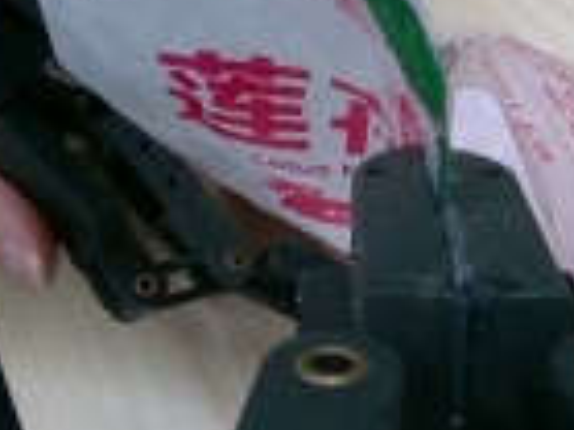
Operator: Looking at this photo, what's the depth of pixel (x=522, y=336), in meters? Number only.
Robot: 0.079
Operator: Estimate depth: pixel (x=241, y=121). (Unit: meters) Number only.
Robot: 0.157
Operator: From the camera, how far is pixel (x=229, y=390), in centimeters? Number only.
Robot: 24.7
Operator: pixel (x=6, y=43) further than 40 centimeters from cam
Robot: no
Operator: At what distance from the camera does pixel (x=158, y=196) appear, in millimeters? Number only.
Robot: 216
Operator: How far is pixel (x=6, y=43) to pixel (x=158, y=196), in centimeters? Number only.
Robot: 4.9
